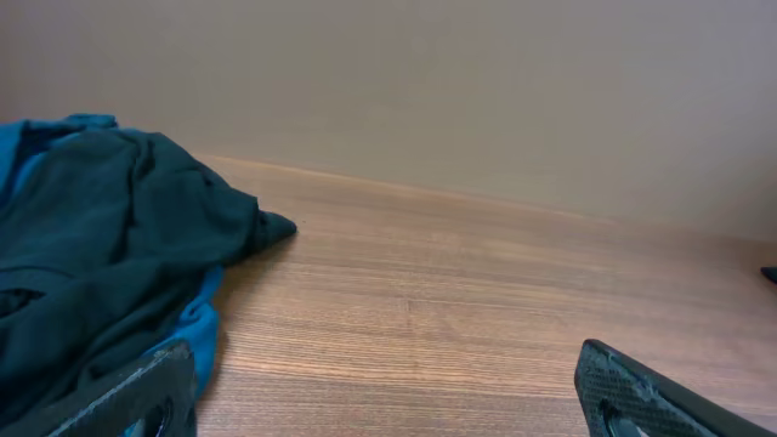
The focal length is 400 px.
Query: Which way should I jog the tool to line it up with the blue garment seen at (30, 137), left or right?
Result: left
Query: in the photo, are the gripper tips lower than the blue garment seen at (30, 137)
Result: yes
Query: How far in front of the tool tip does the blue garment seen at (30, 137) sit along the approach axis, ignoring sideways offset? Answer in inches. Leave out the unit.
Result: 9.9
